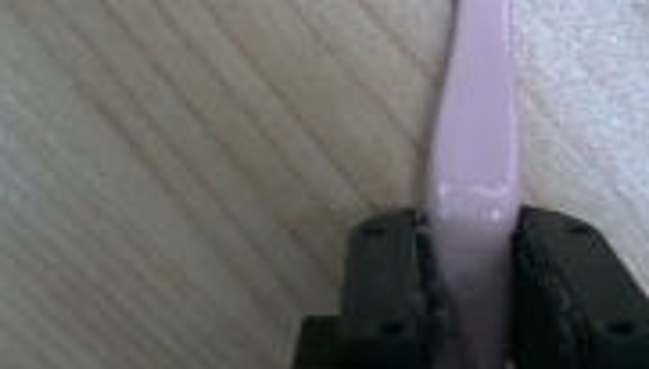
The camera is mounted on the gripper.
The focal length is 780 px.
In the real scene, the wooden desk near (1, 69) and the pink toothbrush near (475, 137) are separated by 6.6 cm, point to point.
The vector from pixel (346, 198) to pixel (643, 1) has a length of 4.9 cm.
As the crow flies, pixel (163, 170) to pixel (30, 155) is 1.9 cm.
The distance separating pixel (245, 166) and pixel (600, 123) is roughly 5.0 cm.
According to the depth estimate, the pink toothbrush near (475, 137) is 9.6 cm from the camera.
